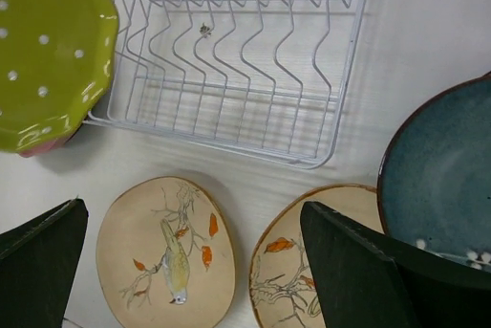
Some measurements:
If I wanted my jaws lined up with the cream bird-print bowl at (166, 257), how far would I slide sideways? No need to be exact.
left: 3 cm
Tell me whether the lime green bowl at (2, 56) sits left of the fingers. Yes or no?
yes
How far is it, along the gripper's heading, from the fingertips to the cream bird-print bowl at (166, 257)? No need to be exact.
13 cm
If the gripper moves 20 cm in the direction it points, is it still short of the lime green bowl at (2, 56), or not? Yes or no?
no
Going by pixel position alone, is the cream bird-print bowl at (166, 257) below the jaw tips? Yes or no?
yes
